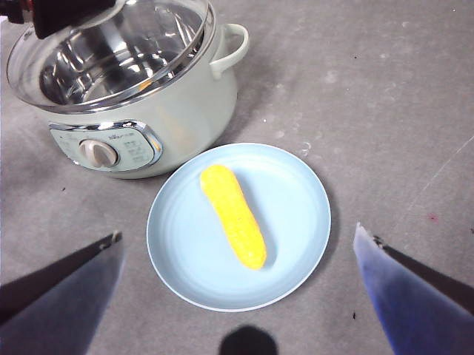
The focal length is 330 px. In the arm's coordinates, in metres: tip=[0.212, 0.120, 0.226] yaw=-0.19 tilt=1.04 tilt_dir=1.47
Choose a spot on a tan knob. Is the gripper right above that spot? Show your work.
Tan knob: pixel (98, 151)
Going straight down, the gripper lands at: (273, 350)
Gap right in the image: about -0.173 m
Gap up in the image: about 0.179 m
Image right, in the arm's axes = (cos(yaw), sin(yaw)) = (cos(-0.19), sin(-0.19)) = (0.982, -0.189)
Image up, in the arm's axes = (-sin(yaw), cos(yaw)) = (0.189, 0.982)
Move = gap right * image right + gap up * image up = -0.173 * (0.982, -0.189) + 0.179 * (0.189, 0.982) = (-0.136, 0.208) m
Target = tip + move = (0.212, 0.120) + (-0.136, 0.208) = (0.076, 0.328) m
Length of the move = sqrt((-0.136)^2 + 0.208^2) = 0.249 m
Lined up (within 0.02 m)? 0.249 >= 0.02, so no
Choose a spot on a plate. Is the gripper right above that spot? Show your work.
Plate: pixel (193, 258)
Going straight down, the gripper lands at: (273, 350)
Gap right in the image: about -0.081 m
Gap up in the image: about 0.089 m
Image right, in the arm's axes = (cos(yaw), sin(yaw)) = (cos(-0.19), sin(-0.19)) = (0.982, -0.189)
Image up, in the arm's axes = (-sin(yaw), cos(yaw)) = (0.189, 0.982)
Move = gap right * image right + gap up * image up = -0.081 * (0.982, -0.189) + 0.089 * (0.189, 0.982) = (-0.063, 0.103) m
Target = tip + move = (0.212, 0.120) + (-0.063, 0.103) = (0.149, 0.223) m
Length of the move = sqrt((-0.063)^2 + 0.103^2) = 0.121 m
Lined up (within 0.02 m)? 0.121 >= 0.02, so no
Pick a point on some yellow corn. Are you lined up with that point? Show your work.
Yellow corn: pixel (219, 184)
Going straight down, the gripper lands at: (273, 350)
Gap right in the image: about -0.049 m
Gap up in the image: about 0.158 m
Image right, in the arm's axes = (cos(yaw), sin(yaw)) = (cos(-0.19), sin(-0.19)) = (0.982, -0.189)
Image up, in the arm's axes = (-sin(yaw), cos(yaw)) = (0.189, 0.982)
Move = gap right * image right + gap up * image up = -0.049 * (0.982, -0.189) + 0.158 * (0.189, 0.982) = (-0.018, 0.164) m
Target = tip + move = (0.212, 0.120) + (-0.018, 0.164) = (0.194, 0.284) m
Length of the move = sqrt((-0.018)^2 + 0.164^2) = 0.165 m
Lined up (within 0.02 m)? 0.165 >= 0.02, so no
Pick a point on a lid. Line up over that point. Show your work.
Lid: pixel (101, 61)
Going straight down, the gripper lands at: (273, 350)
Gap right in the image: about -0.222 m
Gap up in the image: about 0.361 m
Image right, in the arm's axes = (cos(yaw), sin(yaw)) = (cos(-0.19), sin(-0.19)) = (0.982, -0.189)
Image up, in the arm's axes = (-sin(yaw), cos(yaw)) = (0.189, 0.982)
Move = gap right * image right + gap up * image up = -0.222 * (0.982, -0.189) + 0.361 * (0.189, 0.982) = (-0.150, 0.396) m
Target = tip + move = (0.212, 0.120) + (-0.150, 0.396) = (0.062, 0.516) m
Length of the move = sqrt((-0.150)^2 + 0.396^2) = 0.423 m
Lined up already (within 0.02 m)? 0.423 >= 0.02, so no
